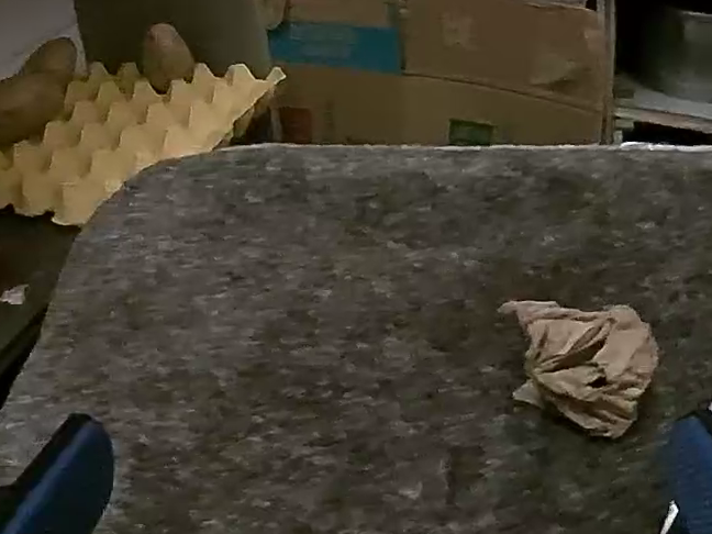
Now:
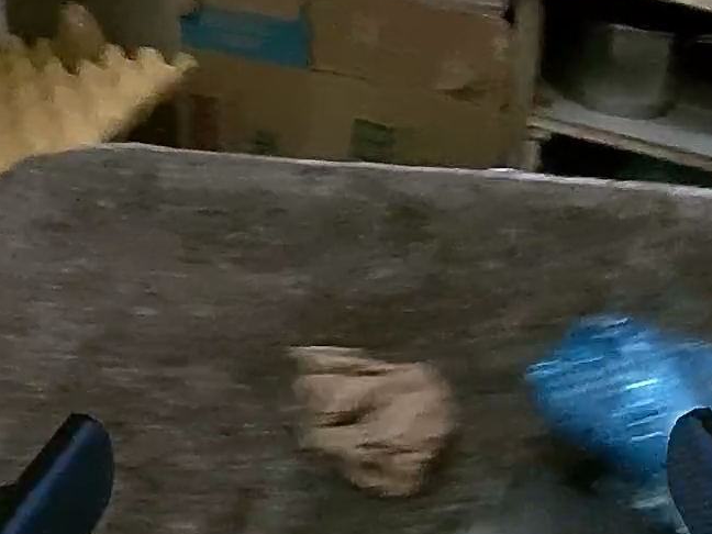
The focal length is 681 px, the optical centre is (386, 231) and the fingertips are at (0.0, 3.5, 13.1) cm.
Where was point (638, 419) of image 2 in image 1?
out of view
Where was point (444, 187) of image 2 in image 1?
[585, 160]
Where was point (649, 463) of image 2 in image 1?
out of view
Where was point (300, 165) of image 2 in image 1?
[440, 150]
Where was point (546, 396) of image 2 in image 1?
out of view
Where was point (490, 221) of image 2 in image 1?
[635, 187]
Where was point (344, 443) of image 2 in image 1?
[571, 385]
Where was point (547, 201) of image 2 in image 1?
[681, 166]
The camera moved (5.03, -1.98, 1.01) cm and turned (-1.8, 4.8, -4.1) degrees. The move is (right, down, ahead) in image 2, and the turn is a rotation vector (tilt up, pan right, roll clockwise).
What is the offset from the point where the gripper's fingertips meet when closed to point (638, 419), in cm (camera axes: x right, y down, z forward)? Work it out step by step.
Same point in image 1: out of view, so can't triangulate
Depth by eye ≈ 17.2 cm
Right of the camera ≈ 6.9 cm
Down from the camera ≈ 5.1 cm
From the fingertips = (right, down, depth) − fingertips = (6.9, 5.1, 17.2) − (0.0, 3.5, 13.1) = (6.9, 1.6, 4.1) cm
Would the fingertips close on that exact spot? no
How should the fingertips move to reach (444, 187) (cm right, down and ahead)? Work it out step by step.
Same point in image 1: (585, 160)
Lens distortion: too large to triangulate
Depth by eye ≈ 35.2 cm
Right of the camera = (x − centre x) × depth ÷ focal length = (444 − 386) × 35.2 ÷ 681 = 3.0 cm
Down from the camera = (y − centre y) × depth ÷ focal length = (187 − 231) × 35.2 ÷ 681 = -2.3 cm
From the fingertips = (right, down, depth) − fingertips = (3.0, -2.3, 35.2) − (0.0, 3.5, 13.1) = (3.0, -5.8, 22.1) cm
Would the fingertips close on that exact spot? no
